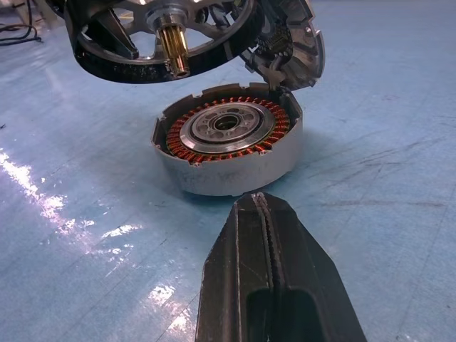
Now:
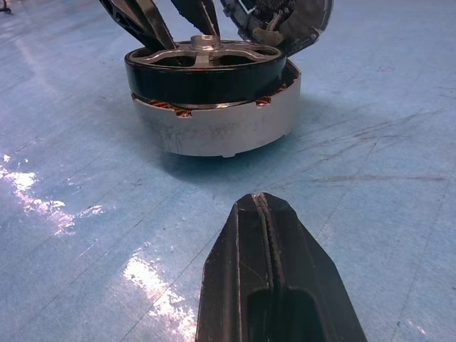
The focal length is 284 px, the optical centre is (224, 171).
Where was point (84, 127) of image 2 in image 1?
[111, 151]
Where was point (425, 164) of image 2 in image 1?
[425, 191]
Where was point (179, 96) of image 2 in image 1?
moved
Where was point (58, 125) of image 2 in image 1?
[87, 149]
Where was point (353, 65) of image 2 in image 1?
[360, 94]
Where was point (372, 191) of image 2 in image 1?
[376, 215]
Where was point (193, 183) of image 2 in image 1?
[212, 206]
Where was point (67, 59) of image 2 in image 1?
[93, 86]
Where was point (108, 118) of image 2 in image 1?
[133, 143]
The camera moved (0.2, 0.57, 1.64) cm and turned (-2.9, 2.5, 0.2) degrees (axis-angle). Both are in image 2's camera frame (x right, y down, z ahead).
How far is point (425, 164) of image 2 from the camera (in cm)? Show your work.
In image 1: (425, 191)
Lens distortion: small
Corrected for the turn = (425, 191) rotated by (2.9, -2.5, -0.2) degrees = (407, 176)
Shift in x = 407 − 425 = -18 px
Pixels from centre = 407 − 224 = 183 px
Depth = (focal length × move right − pixels from centre × move ahead) / shift = (284 × 0.2 − 183 × 1.64) / (-18) = (56.8 − 300.12) / (-18) = -243.32 / (-18) = 13.5 cm
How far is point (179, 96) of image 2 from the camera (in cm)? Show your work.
In image 1: it moved, so can't triangulate
Depth ≈ 12.8 cm
